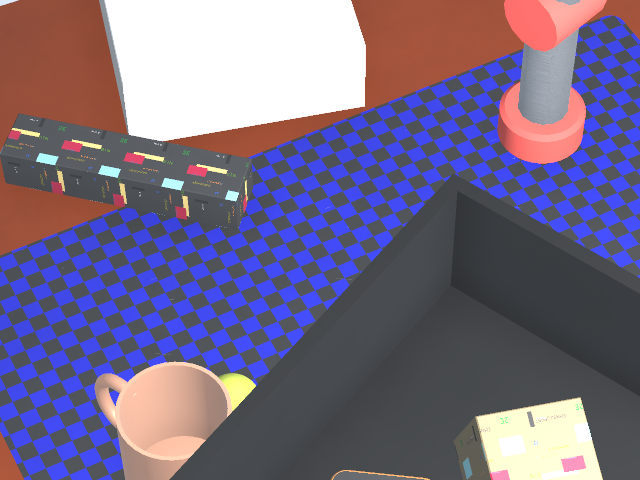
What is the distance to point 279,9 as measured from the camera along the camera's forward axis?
64.86 inches

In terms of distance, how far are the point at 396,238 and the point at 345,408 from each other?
5.56 inches

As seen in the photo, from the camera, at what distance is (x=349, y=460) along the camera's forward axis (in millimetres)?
1465

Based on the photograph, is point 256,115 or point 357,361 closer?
point 357,361

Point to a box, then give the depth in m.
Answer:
[127, 171], 1.590 m

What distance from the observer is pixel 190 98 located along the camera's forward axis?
5.335ft

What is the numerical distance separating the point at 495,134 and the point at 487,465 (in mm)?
458

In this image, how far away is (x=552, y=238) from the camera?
1.442 meters

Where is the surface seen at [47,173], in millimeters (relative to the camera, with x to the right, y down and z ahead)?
(-219, -53, 1607)

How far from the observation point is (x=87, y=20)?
1746 mm

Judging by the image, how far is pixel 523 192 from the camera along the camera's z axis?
5.323 ft

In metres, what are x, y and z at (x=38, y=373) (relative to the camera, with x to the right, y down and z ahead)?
(-0.214, 0.101, 1.518)

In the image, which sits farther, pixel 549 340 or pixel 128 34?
pixel 128 34

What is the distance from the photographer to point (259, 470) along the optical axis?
4.645 ft

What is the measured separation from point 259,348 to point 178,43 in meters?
0.269

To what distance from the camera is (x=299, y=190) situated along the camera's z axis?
64.01 inches

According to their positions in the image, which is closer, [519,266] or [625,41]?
[519,266]

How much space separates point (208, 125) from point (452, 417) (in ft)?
1.120
